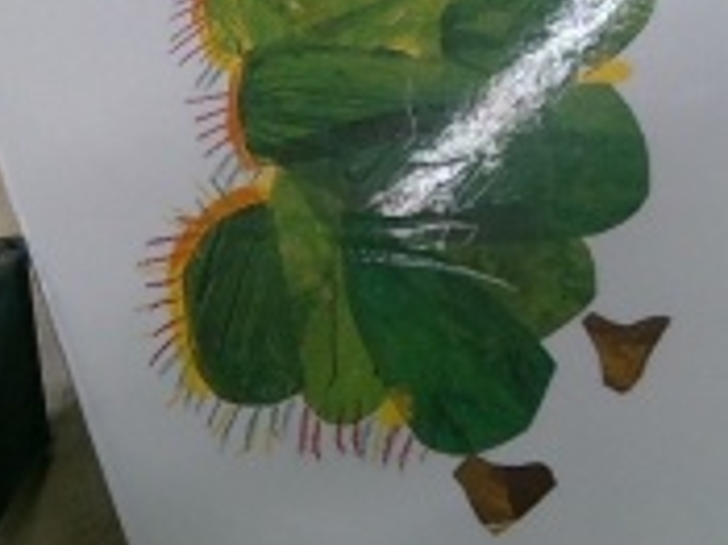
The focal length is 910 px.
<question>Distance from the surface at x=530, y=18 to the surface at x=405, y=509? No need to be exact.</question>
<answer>4 cm.</answer>
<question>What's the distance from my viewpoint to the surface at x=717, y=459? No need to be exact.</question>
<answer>6 cm.</answer>
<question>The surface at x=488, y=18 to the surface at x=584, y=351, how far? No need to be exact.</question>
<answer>3 cm.</answer>
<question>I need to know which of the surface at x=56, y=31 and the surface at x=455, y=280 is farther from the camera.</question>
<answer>The surface at x=56, y=31.</answer>
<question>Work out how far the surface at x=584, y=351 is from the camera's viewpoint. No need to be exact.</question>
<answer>7 cm.</answer>
